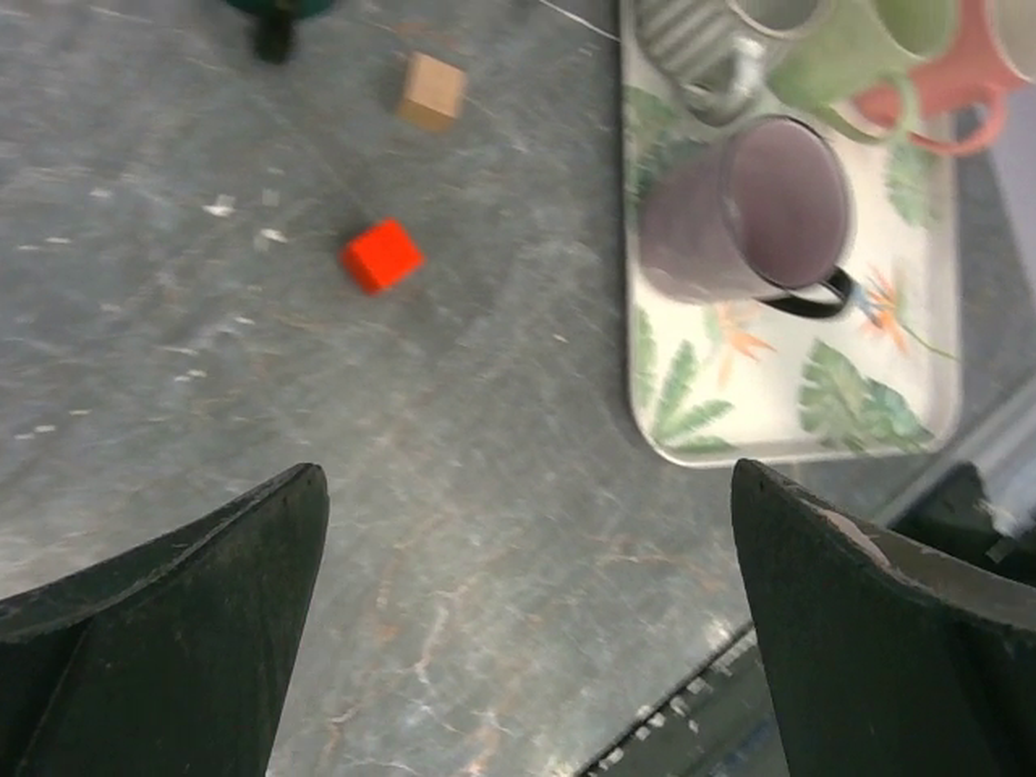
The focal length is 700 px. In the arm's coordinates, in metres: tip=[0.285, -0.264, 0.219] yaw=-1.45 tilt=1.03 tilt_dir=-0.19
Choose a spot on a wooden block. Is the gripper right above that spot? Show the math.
Wooden block: pixel (431, 104)
Going straight down, the gripper lands at: (332, 459)
Gap right in the picture ≈ 0.038 m
Gap up in the picture ≈ 0.171 m
Picture right, in the arm's axes = (cos(yaw), sin(yaw)) = (cos(-1.45), sin(-1.45)) = (0.121, -0.993)
Picture up, in the arm's axes = (-sin(yaw), cos(yaw)) = (0.993, 0.121)
Move = gap right · picture right + gap up · picture up = 0.038 · (0.121, -0.993) + 0.171 · (0.993, 0.121) = (0.174, -0.017) m
Target = tip + move = (0.285, -0.264) + (0.174, -0.017) = (0.459, -0.281) m
Length of the move = √(0.174² + (-0.017)²) = 0.175 m
Lined up (within 0.02 m)? 0.175 ≥ 0.02, so no
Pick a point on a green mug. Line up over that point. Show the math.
Green mug: pixel (879, 36)
Going straight down, the gripper lands at: (332, 459)
Gap right in the picture ≈ 0.276 m
Gap up in the picture ≈ 0.232 m
Picture right, in the arm's axes = (cos(yaw), sin(yaw)) = (cos(-1.45), sin(-1.45)) = (0.121, -0.993)
Picture up, in the arm's axes = (-sin(yaw), cos(yaw)) = (0.993, 0.121)
Move = gap right · picture right + gap up · picture up = 0.276 · (0.121, -0.993) + 0.232 · (0.993, 0.121) = (0.264, -0.246) m
Target = tip + move = (0.285, -0.264) + (0.264, -0.246) = (0.549, -0.510) m
Length of the move = √(0.264² + (-0.246)²) = 0.361 m
Lined up already (within 0.02 m)? 0.361 ≥ 0.02, so no
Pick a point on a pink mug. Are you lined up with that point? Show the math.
Pink mug: pixel (997, 57)
Going straight down, the gripper lands at: (332, 459)
Gap right in the picture ≈ 0.361 m
Gap up in the picture ≈ 0.234 m
Picture right, in the arm's axes = (cos(yaw), sin(yaw)) = (cos(-1.45), sin(-1.45)) = (0.121, -0.993)
Picture up, in the arm's axes = (-sin(yaw), cos(yaw)) = (0.993, 0.121)
Move = gap right · picture right + gap up · picture up = 0.361 · (0.121, -0.993) + 0.234 · (0.993, 0.121) = (0.276, -0.330) m
Target = tip + move = (0.285, -0.264) + (0.276, -0.330) = (0.561, -0.594) m
Length of the move = √(0.276² + (-0.330)²) = 0.430 m
Lined up (within 0.02 m)? 0.430 ≥ 0.02, so no
